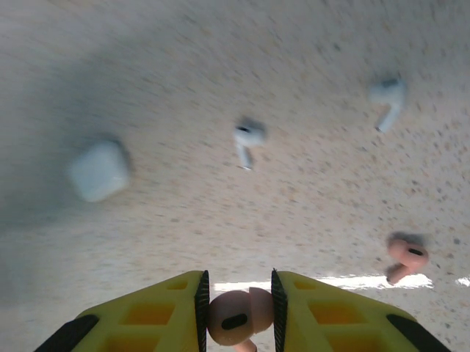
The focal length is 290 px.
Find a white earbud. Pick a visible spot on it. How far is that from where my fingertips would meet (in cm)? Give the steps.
Where the fingertips would meet: pixel (240, 285), depth ≈ 9.3 cm
White earbud: pixel (389, 92), depth ≈ 16.6 cm
Forward = object depth - fingertip depth = 16.6 - 9.3 = 7.3 cm
Right of the fingertips ≈ 8.8 cm
Down from the fingertips ≈ -8.5 cm
Total distance = √(forward² + right² + down²) = √(7.3² + 8.8² + (-8.5)²) = 14.2 cm
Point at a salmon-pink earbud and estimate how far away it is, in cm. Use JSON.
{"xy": [412, 256], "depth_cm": 17.4}
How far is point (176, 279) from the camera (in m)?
0.08
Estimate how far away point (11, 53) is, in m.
0.29
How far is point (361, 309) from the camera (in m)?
0.06
